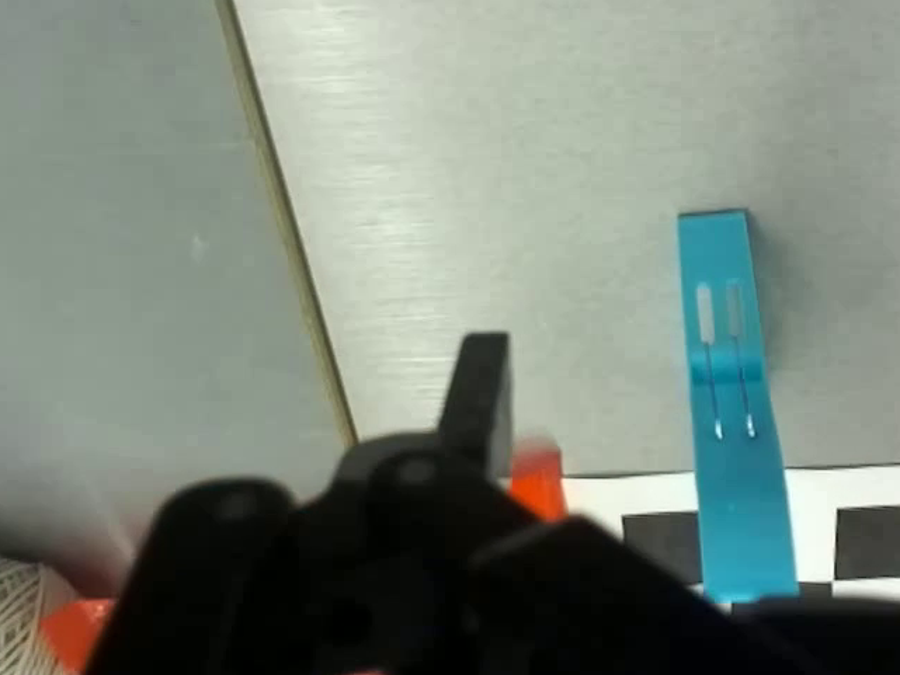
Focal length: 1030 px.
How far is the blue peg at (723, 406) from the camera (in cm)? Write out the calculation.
Actual size ≈ 2.2 cm
Edge pixels: (690, 410), (771, 402)
Size in pixels = √((771 − 690)² + (410 − 402)²) = 81 px
Distance from the camera = focal length × actual size ÷ size in pixels = 1030 × 2.2 ÷ 81 = 28.0 cm
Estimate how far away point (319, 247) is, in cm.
33.7
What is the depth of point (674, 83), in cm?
30.1
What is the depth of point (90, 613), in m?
0.386
